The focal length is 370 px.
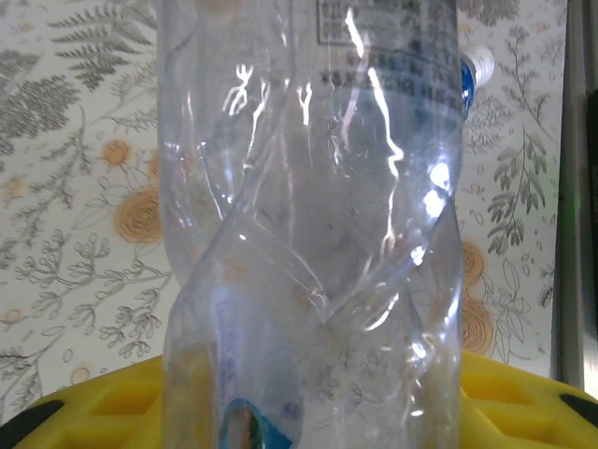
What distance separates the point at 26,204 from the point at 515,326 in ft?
1.019

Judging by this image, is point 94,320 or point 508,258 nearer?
point 94,320

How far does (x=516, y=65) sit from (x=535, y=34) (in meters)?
0.048

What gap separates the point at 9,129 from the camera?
0.840 feet

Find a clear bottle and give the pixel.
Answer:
(308, 234)

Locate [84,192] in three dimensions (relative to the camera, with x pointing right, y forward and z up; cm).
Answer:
(-14.3, 23.7, 2.2)

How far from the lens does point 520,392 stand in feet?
0.213

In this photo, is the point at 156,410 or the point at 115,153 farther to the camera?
the point at 115,153

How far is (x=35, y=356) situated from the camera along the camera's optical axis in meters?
0.193

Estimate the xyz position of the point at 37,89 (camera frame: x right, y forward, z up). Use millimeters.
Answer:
(-200, 272, 103)

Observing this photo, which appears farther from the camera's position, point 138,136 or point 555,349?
point 138,136

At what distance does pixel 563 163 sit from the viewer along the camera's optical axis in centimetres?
26.4

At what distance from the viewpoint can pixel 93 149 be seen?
25.1 cm

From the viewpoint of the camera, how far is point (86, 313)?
204 millimetres

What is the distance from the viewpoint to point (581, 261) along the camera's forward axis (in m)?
0.230

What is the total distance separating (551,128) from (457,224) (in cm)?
12.8

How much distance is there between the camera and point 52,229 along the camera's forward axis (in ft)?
0.737

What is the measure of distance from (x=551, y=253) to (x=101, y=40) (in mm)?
373
